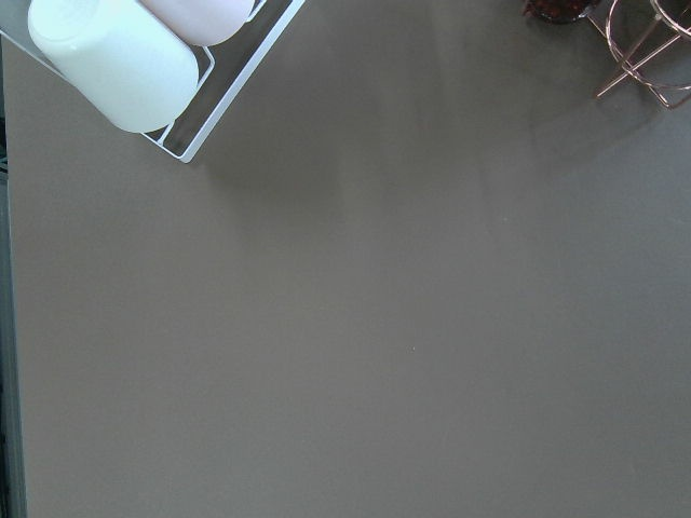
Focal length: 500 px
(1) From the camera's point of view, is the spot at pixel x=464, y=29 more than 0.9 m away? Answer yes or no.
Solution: No
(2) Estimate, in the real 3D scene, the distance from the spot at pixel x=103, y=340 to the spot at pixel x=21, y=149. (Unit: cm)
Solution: Estimated: 18.9 cm.
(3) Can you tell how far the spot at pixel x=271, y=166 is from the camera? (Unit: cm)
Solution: It's roughly 42.3 cm from the lens.
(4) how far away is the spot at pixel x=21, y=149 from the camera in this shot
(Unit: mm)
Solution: Approximately 448 mm.
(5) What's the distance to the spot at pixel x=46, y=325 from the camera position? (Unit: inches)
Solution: 16.9 in.
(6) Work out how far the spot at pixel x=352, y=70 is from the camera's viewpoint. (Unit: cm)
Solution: Close to 42.3 cm.
